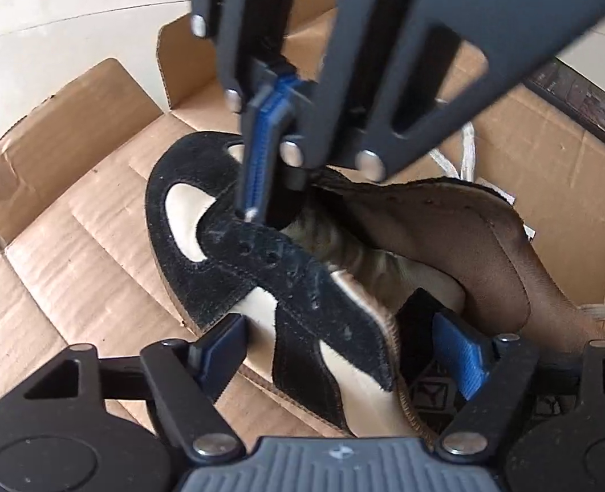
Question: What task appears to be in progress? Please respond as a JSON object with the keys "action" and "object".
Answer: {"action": "grasping", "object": "shoe"}

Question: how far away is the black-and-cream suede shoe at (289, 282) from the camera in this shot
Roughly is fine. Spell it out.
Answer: Thirteen centimetres

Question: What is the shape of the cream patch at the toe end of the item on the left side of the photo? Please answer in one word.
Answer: Oval

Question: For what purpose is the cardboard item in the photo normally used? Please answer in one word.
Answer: Packaging

